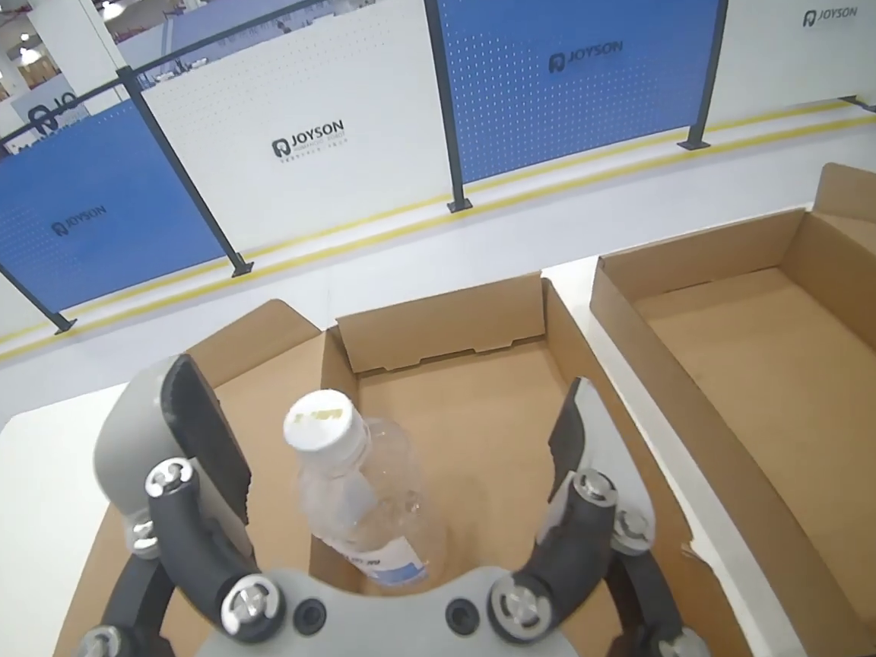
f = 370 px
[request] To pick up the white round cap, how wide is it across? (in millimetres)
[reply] 32mm
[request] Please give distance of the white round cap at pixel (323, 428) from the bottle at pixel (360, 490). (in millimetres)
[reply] 37mm
